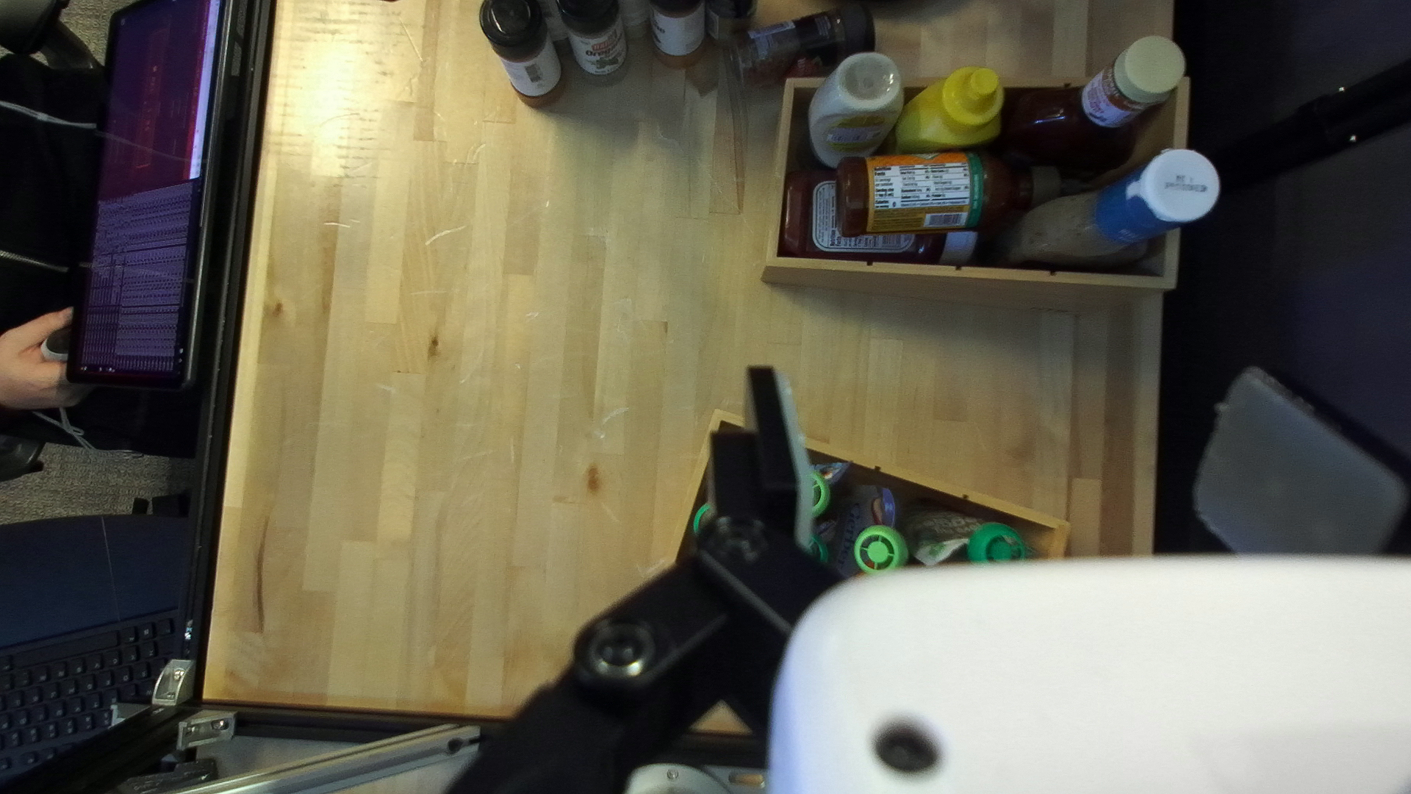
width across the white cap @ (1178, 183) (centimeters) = 4
